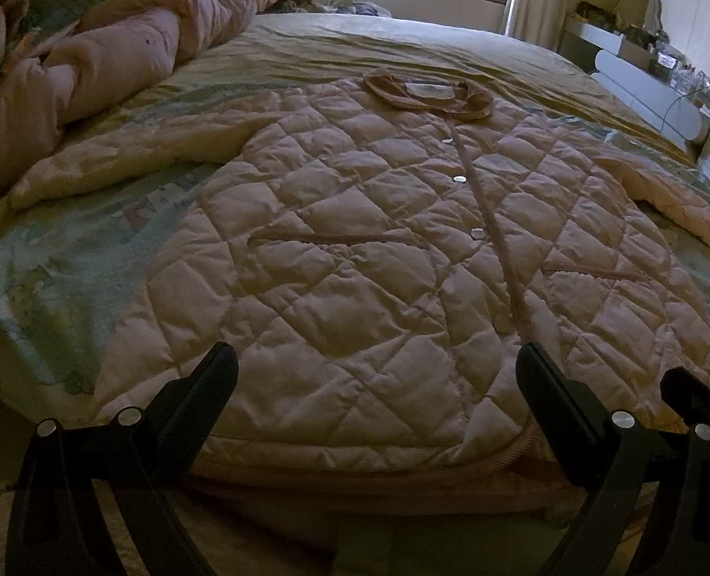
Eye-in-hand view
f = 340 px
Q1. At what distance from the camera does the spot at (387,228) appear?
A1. roughly 28.1 cm

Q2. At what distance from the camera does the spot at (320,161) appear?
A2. roughly 35.4 cm

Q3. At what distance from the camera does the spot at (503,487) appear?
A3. roughly 16.6 cm

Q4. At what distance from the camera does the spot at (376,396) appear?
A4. roughly 17.9 cm

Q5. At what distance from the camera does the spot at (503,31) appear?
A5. roughly 196.1 cm

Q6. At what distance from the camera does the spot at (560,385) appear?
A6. roughly 8.1 cm

